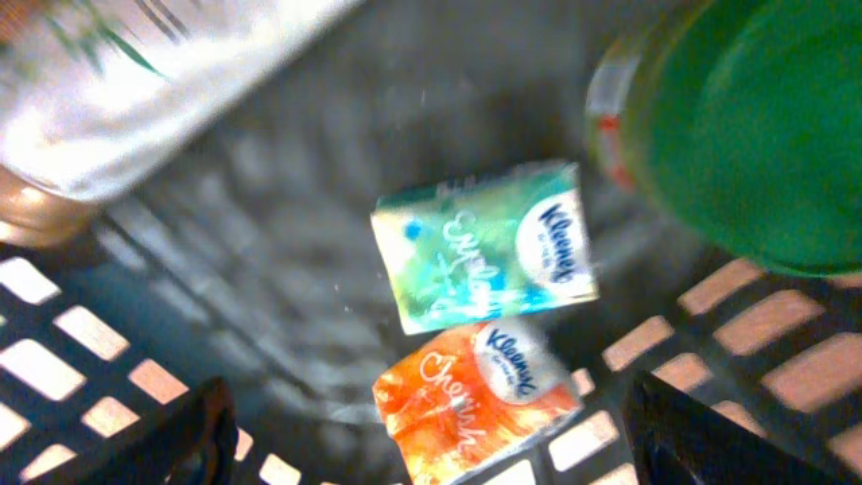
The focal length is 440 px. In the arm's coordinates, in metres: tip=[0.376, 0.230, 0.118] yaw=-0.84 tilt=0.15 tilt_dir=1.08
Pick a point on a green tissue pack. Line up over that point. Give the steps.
Green tissue pack: pixel (486, 263)
Spot straight below the gripper: (439, 278)
Error right in the image ≈ 0.017 m
Error up in the image ≈ 0.007 m
Image right, in the arm's axes = (cos(yaw), sin(yaw)) = (cos(-0.84), sin(-0.84)) = (0.667, -0.745)
Image up, in the arm's axes = (-sin(yaw), cos(yaw)) = (0.745, 0.667)
Move = error right × image right + error up × image up = 0.017 × (0.667, -0.745) + 0.007 × (0.745, 0.667) = (0.017, -0.008) m
Target = tip + move = (0.376, 0.230) + (0.017, -0.008) = (0.393, 0.222) m
Length of the move = √(0.017² + (-0.008)²) = 0.019 m
Lined up before moving (within 0.02 m)? 0.019 < 0.02, so yes
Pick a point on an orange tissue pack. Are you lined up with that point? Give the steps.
Orange tissue pack: pixel (470, 396)
Spot straight below the gripper: (439, 278)
Error right in the image ≈ 0.014 m
Error up in the image ≈ -0.049 m
Image right, in the arm's axes = (cos(yaw), sin(yaw)) = (cos(-0.84), sin(-0.84)) = (0.667, -0.745)
Image up, in the arm's axes = (-sin(yaw), cos(yaw)) = (0.745, 0.667)
Move = error right × image right + error up × image up = 0.014 × (0.667, -0.745) + (-0.049) × (0.745, 0.667) = (-0.027, -0.043) m
Target = tip + move = (0.376, 0.230) + (-0.027, -0.043) = (0.349, 0.187) m
Length of the move = √((-0.027)² + (-0.043)²) = 0.051 m
Lined up (within 0.02 m)? 0.051 ≥ 0.02, so no
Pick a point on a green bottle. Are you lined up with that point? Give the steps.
Green bottle: pixel (754, 121)
Spot straight below the gripper: (439, 278)
Error right in the image ≈ 0.063 m
Error up in the image ≈ 0.059 m
Image right, in the arm's axes = (cos(yaw), sin(yaw)) = (cos(-0.84), sin(-0.84)) = (0.667, -0.745)
Image up, in the arm's axes = (-sin(yaw), cos(yaw)) = (0.745, 0.667)
Move = error right × image right + error up × image up = 0.063 × (0.667, -0.745) + 0.059 × (0.745, 0.667) = (0.086, -0.008) m
Target = tip + move = (0.376, 0.230) + (0.086, -0.008) = (0.462, 0.222) m
Length of the move = √(0.086² + (-0.008)²) = 0.086 m
Lined up (within 0.02 m)? 0.086 ≥ 0.02, so no
